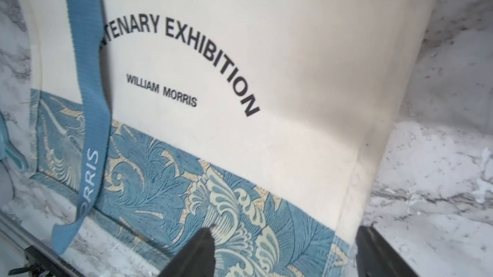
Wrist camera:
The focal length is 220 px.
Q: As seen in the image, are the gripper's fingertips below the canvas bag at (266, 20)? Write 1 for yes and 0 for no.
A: 1
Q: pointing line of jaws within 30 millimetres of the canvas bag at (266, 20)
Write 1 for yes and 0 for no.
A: 0
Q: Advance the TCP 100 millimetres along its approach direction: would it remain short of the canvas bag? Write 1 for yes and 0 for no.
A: 0
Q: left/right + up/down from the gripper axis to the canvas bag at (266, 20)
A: 9 millimetres left, 76 millimetres up
